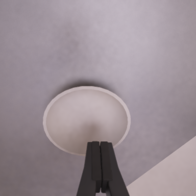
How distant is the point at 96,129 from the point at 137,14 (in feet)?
0.41

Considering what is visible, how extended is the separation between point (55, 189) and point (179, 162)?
21.3 centimetres

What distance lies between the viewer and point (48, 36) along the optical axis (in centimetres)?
11.1

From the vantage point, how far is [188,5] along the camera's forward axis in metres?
0.11

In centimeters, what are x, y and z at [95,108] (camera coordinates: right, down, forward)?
(-0.3, 1.1, 14.5)

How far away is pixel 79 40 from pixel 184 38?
0.10 m

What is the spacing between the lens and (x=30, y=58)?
0.12 metres

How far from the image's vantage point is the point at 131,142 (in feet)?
0.59

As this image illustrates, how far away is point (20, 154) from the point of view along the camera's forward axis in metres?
0.17

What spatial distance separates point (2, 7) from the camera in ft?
0.32

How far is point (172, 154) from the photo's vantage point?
20.0cm

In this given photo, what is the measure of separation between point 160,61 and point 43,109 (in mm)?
137

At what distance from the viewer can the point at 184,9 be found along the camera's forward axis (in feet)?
0.37

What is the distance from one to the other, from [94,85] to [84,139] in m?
0.07

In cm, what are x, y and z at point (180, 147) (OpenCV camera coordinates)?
(12.1, 7.2, 19.4)

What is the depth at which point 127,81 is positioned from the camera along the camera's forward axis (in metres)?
0.14

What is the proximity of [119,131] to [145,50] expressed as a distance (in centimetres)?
8.9

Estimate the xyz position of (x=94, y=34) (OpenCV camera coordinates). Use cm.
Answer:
(-0.4, -5.7, 11.4)
